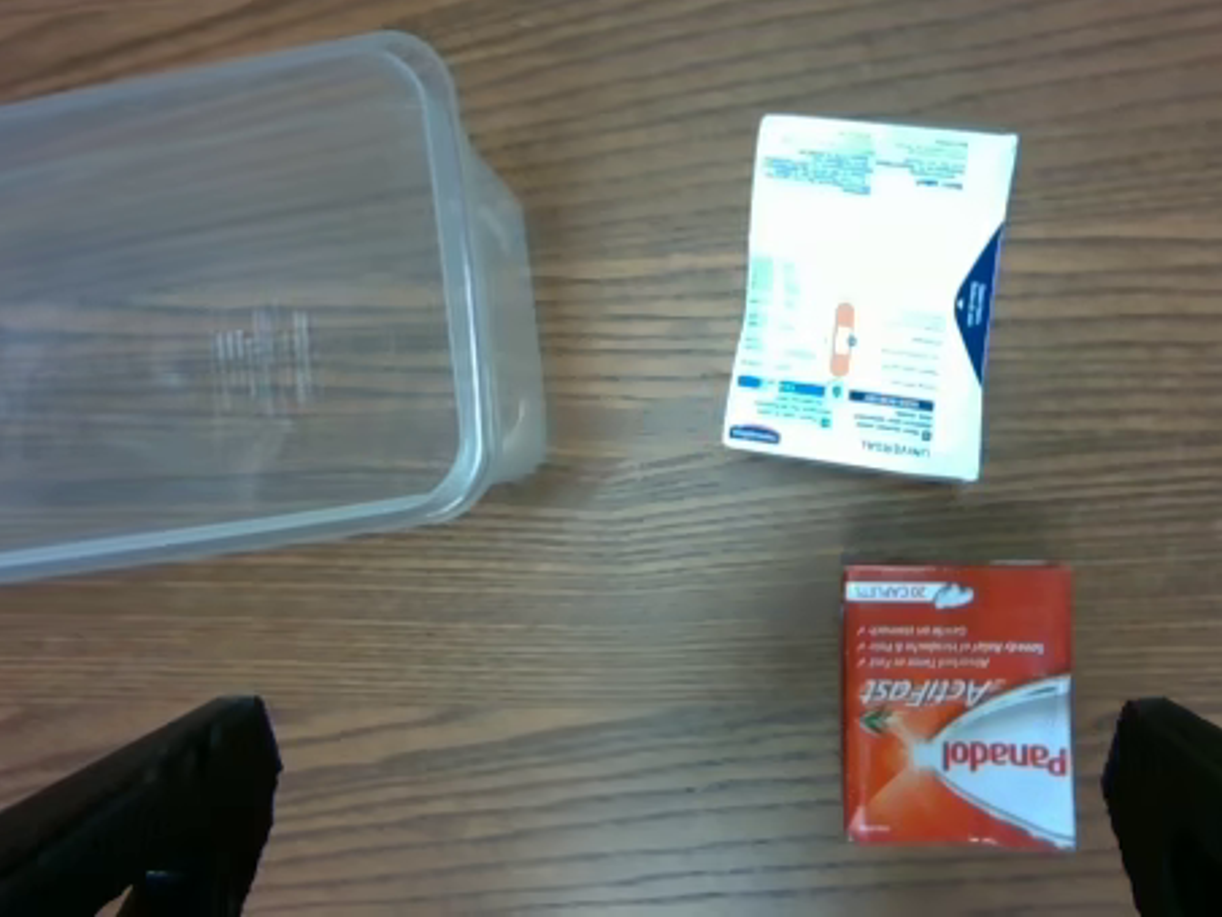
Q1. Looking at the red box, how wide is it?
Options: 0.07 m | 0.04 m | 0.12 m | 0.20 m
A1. 0.07 m

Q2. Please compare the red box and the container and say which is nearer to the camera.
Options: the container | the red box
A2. the red box

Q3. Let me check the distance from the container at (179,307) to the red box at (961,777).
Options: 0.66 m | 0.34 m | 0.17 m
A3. 0.34 m

